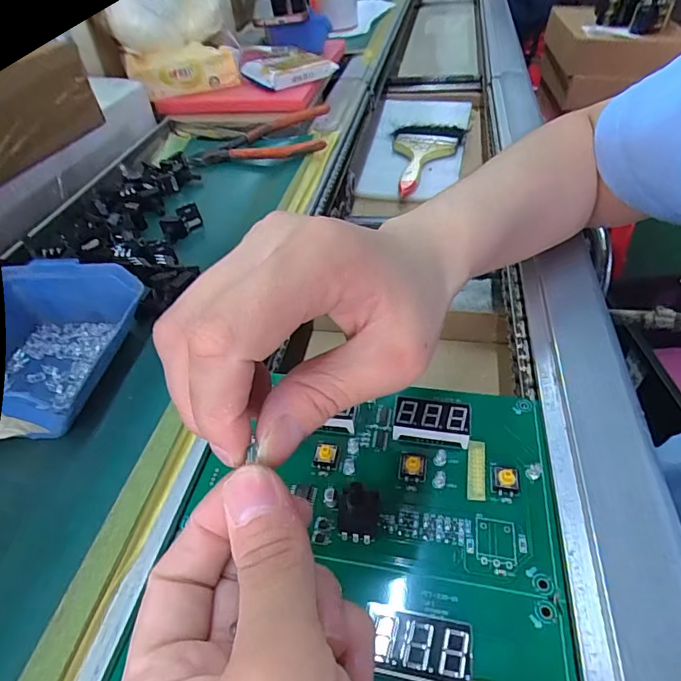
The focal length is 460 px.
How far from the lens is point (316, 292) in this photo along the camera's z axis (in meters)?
0.13

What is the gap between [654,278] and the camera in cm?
112.0

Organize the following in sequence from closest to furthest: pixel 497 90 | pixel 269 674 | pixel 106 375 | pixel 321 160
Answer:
pixel 269 674
pixel 106 375
pixel 321 160
pixel 497 90

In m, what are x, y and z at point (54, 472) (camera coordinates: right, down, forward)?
(-0.145, 0.067, 0.232)

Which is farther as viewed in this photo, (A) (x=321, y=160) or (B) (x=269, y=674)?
(A) (x=321, y=160)

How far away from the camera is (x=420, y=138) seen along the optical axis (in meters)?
0.70

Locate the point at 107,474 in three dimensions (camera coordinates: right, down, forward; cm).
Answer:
(-11.6, 6.7, 22.9)

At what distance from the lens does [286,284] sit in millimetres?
122

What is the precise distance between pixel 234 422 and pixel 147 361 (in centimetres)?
18.1

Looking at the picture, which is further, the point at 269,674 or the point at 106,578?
the point at 106,578

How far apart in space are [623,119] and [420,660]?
11.31 inches

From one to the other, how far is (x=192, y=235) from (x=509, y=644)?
0.36 m

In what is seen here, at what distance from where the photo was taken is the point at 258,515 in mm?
123

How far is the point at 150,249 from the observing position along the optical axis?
35.0 cm

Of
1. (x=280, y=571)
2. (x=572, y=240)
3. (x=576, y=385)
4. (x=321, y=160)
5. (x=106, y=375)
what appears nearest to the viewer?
(x=280, y=571)

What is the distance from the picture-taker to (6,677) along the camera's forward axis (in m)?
0.17

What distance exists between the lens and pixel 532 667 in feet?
0.55

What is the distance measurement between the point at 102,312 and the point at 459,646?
0.902 feet

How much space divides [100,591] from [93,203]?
340mm

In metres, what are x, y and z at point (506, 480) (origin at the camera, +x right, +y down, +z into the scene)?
(0.077, 0.065, 0.213)

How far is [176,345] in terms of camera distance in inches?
5.23

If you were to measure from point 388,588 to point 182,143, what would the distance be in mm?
525

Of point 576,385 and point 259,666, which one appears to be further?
point 576,385
